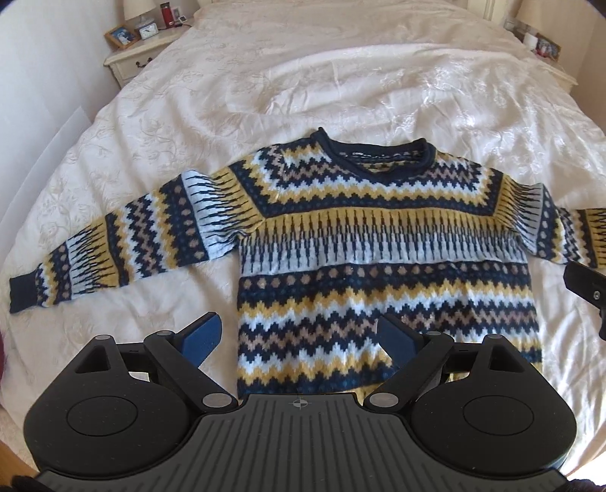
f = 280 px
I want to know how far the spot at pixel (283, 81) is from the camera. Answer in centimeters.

55.9 cm from the camera.

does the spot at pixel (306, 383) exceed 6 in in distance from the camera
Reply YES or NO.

YES

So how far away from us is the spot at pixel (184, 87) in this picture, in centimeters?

Somewhere near 58.3 cm.

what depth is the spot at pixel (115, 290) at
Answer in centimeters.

It's 33.9 cm away.

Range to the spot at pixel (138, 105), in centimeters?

It's 55.3 cm away.

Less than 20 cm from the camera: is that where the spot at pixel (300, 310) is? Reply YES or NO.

NO

